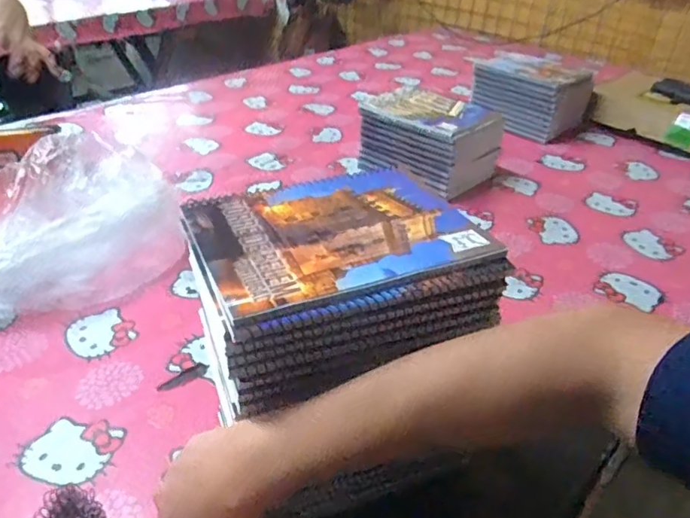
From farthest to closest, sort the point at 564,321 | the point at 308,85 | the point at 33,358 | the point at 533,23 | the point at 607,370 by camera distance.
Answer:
the point at 533,23 → the point at 308,85 → the point at 33,358 → the point at 564,321 → the point at 607,370

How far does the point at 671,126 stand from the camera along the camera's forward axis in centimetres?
122.5

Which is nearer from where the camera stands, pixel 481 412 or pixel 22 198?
pixel 481 412

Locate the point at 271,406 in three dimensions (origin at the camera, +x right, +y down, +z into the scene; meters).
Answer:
(-0.049, 0.098, 0.368)

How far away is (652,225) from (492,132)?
303 mm

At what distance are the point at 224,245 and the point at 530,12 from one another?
73.69 inches

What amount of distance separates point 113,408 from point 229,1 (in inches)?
92.83

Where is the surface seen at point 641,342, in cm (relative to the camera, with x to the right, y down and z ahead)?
(16.2, 4.6, 31.0)

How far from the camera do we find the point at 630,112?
4.197 feet

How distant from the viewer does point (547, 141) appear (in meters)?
1.239

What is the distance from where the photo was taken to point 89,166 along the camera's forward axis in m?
0.839

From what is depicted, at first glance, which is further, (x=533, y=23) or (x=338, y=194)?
(x=533, y=23)

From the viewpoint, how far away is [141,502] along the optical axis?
0.471 meters

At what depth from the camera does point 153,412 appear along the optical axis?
55.1 cm

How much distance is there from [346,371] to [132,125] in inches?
39.99

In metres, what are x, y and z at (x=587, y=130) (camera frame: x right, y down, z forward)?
(0.534, -0.282, 1.265)

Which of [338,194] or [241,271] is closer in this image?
[241,271]

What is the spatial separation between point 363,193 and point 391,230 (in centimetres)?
6.1

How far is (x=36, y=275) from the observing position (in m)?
0.664

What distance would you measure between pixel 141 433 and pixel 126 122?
87.2cm

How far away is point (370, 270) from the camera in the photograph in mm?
368

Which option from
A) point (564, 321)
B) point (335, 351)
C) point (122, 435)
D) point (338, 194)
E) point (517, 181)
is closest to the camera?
point (564, 321)

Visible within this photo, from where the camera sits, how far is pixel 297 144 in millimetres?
1162
